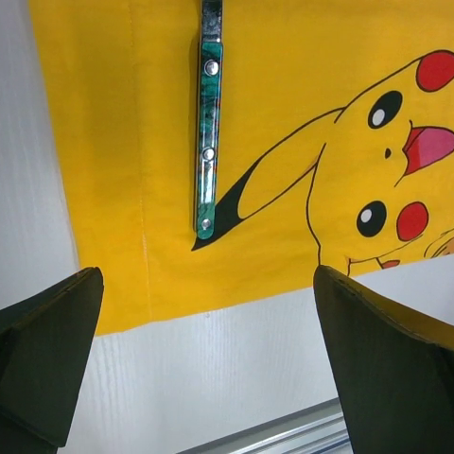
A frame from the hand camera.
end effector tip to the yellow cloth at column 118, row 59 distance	114 millimeters
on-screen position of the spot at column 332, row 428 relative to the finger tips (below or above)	below
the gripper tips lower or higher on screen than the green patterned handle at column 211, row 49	lower
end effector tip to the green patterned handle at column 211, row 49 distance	115 millimeters
